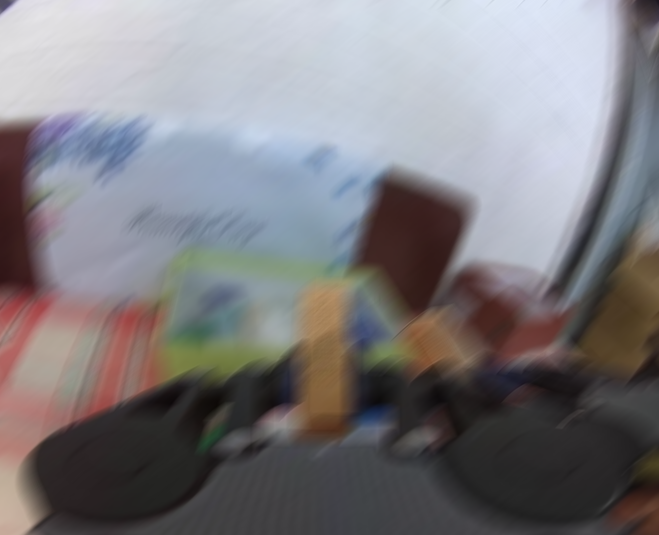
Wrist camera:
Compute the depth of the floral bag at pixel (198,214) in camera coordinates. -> 35.7 cm.
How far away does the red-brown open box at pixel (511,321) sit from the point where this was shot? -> 46.3 cm.
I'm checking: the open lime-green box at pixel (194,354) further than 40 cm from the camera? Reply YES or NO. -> NO.
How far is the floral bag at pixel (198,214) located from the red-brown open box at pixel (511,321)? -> 52.2 cm.
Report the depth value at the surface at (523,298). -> 68.9 cm.
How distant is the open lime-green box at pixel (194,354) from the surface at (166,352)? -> 2.6 cm.
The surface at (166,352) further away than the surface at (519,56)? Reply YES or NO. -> NO.
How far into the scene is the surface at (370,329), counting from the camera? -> 43.5 cm.
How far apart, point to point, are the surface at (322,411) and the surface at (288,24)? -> 40.8 cm.
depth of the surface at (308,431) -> 10.4 cm.
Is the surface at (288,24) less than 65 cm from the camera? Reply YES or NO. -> YES.
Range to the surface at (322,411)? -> 10.3 cm.
